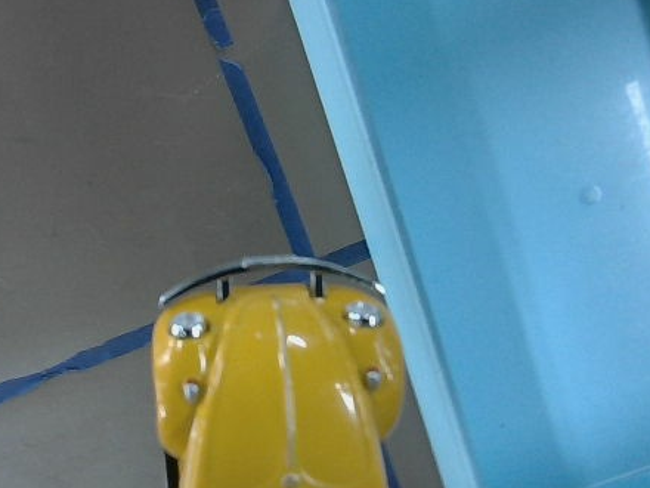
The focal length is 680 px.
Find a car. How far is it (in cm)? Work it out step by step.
Position in the image: (279, 370)
Endpoints: (164, 449), (380, 449)
Size in the image = 380 - 164 = 216 px
Real size: about 4.1 cm
Distance from the camera = focal length * real size / size in the image = 680 * 4.1 / 216 = 12.9 cm
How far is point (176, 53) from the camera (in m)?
0.33
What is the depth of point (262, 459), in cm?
12.1
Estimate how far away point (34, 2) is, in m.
0.33
